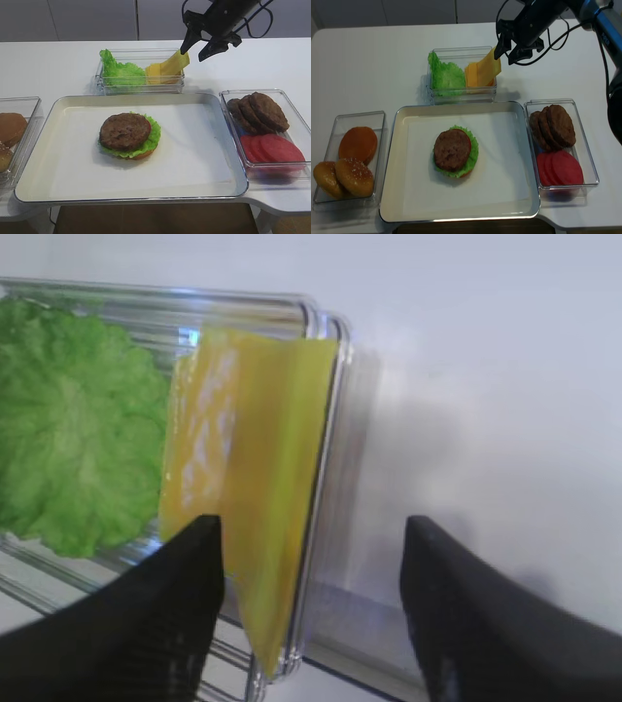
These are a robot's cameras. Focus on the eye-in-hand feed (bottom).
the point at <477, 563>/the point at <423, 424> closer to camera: The point at <477, 563>.
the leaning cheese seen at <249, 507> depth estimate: 6.4 inches.
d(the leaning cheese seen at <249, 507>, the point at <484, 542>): 3.6 inches.
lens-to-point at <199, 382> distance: 7.7 inches.
